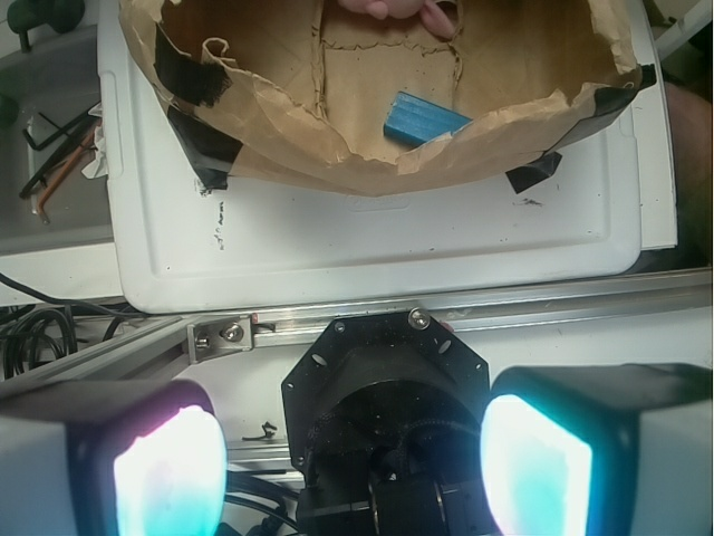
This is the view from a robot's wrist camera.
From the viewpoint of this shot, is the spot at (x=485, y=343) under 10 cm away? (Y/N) N
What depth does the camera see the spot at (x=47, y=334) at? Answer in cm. It's roughly 30.9 cm from the lens.
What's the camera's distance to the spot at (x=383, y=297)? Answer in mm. Approximately 291 mm.
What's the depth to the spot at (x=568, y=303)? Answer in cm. 28.1 cm.
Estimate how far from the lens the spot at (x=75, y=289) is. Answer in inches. Depth: 12.8 in.
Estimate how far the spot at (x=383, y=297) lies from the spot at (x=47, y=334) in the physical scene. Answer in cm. Roughly 29.5 cm.
